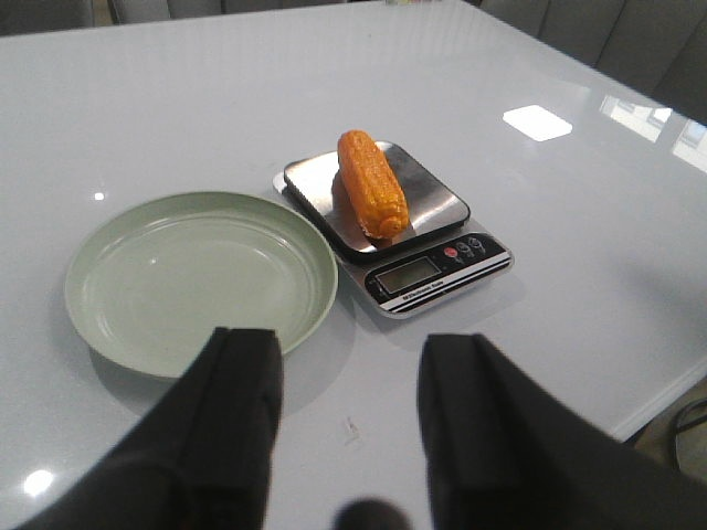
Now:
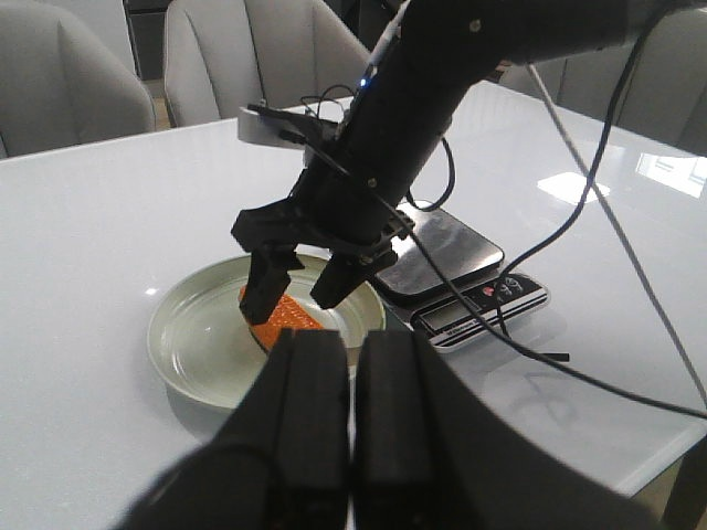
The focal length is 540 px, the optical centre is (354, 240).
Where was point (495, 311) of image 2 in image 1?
[455, 275]
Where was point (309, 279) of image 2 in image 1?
[258, 225]
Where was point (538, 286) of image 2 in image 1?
[502, 249]
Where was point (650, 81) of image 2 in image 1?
[633, 20]
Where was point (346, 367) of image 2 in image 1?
on the gripper
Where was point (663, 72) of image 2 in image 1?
[648, 12]
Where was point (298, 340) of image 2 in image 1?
on the gripper
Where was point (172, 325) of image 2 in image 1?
[97, 272]
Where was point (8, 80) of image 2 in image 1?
out of view
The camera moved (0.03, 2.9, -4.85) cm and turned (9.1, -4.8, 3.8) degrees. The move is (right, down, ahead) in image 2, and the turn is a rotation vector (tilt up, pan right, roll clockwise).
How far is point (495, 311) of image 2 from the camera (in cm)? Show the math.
Same point in image 1: (455, 275)
Lens distortion: small
With the camera's turn undone = (455, 275) rotated by (-9.1, 4.8, -3.8) degrees = (511, 356)
Shift in y = 356 − 311 = 45 px
Pixels from centre = 356 − 240 = 116 px
Depth = (focal length × move down − pixels from centre × move ahead) / shift = (540 × 2.9 − 116 × (-4.85)) / 45 = (1566 − (-562.6)) / 45 = 2128.6 / 45 = 47.3 cm
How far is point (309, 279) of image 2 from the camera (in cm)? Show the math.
Same point in image 1: (258, 225)
Lens distortion: small
With the camera's turn undone = (258, 225) rotated by (-9.1, 4.8, -3.8) degrees = (306, 316)
Shift in y = 316 − 279 = 37 px
Pixels from centre = 316 − 240 = 76 px
Depth = (focal length × move down − pixels from centre × move ahead) / shift = (540 × 2.9 − 76 × (-4.85)) / 37 = (1566 − (-368.6)) / 37 = 1934.6 / 37 = 52.3 cm
